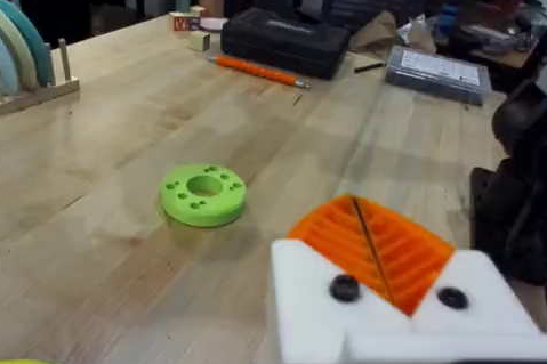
<question>Tell me how wide the flat green disc at (202, 195) is.</question>
<answer>8.7 cm</answer>
<question>Need depth of the flat green disc at (202, 195) from the camera.</question>
<answer>44.6 cm</answer>
